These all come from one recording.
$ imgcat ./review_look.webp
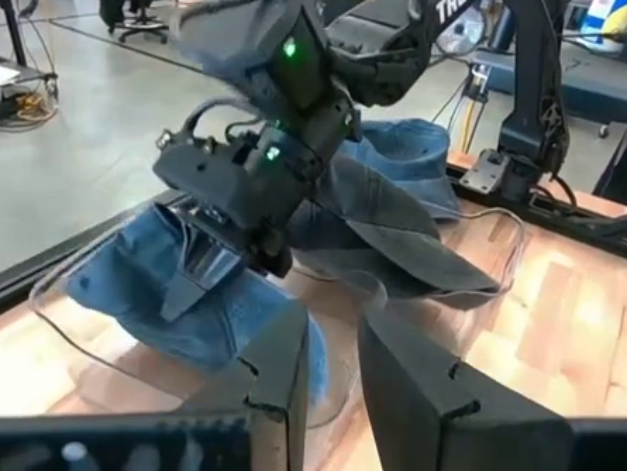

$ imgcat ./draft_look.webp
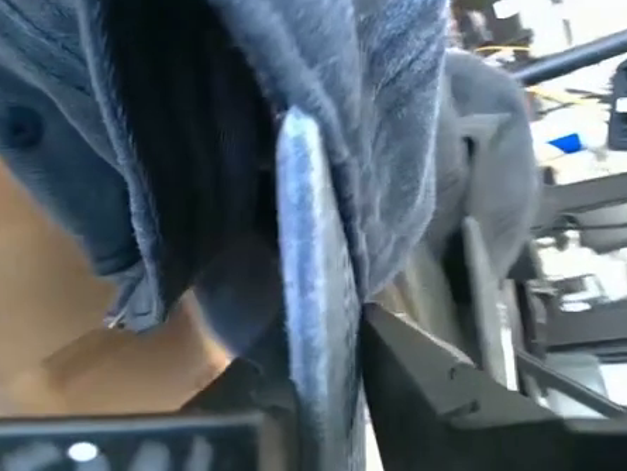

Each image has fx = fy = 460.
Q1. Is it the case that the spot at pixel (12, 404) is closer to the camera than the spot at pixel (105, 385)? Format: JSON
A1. {"estimate": true}

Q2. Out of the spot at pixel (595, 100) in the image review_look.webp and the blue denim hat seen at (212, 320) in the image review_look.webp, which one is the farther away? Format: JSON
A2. {"estimate": "spot at pixel (595, 100) in the image review_look.webp"}

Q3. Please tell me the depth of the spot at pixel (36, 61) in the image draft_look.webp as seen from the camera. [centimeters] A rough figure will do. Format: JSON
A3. {"estimate_cm": 10}

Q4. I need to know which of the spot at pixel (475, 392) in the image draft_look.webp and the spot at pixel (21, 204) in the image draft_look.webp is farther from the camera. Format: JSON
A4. {"estimate": "spot at pixel (21, 204) in the image draft_look.webp"}

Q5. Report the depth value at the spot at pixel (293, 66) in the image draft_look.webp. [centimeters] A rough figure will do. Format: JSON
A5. {"estimate_cm": 7}

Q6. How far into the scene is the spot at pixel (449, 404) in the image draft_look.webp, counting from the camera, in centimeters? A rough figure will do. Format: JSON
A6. {"estimate_cm": 6}

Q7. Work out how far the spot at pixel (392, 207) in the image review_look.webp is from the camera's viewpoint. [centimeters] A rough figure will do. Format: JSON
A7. {"estimate_cm": 45}

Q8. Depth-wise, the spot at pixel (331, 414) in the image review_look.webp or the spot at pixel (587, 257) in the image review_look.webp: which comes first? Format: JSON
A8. {"estimate": "spot at pixel (331, 414) in the image review_look.webp"}

